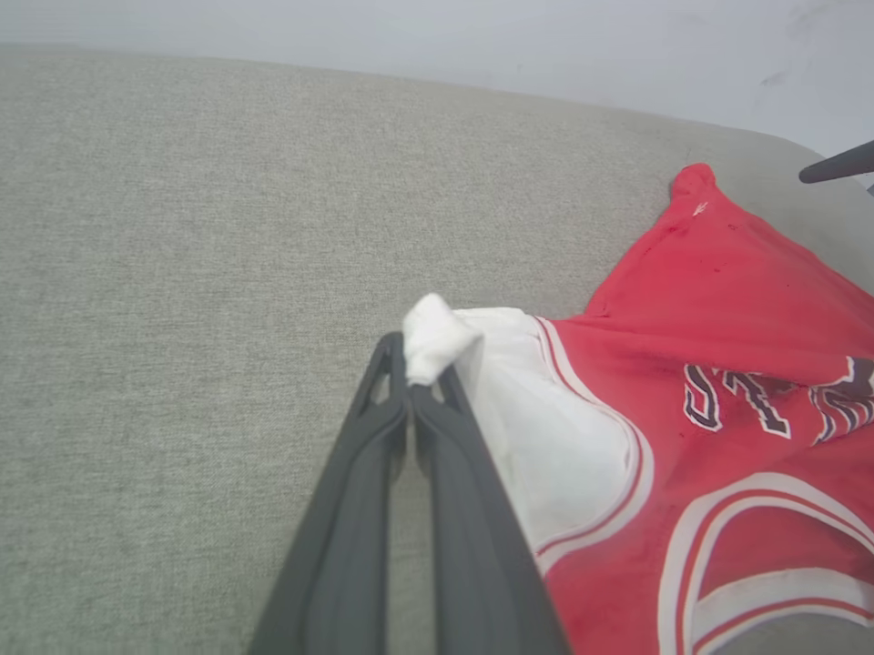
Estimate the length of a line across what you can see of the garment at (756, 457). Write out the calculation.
Physical size ≈ 22.7 cm
Edges: (632, 246), (853, 620)
Size in the image = sqrt((853 - 632)^2 + (620 - 246)^2) = 434 px
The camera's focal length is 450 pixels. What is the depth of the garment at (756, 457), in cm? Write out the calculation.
Distance = focal length * physical size / size in the image = 450 * 22.7 / 434 = 23.5 cm
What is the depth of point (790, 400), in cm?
24.1
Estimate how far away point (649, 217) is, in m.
0.336
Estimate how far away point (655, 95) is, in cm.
67.5
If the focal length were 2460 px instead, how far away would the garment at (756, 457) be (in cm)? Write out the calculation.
Distance = focal length * physical size / size in the image = 2460 * 22.7 / 434 = 128.7 cm
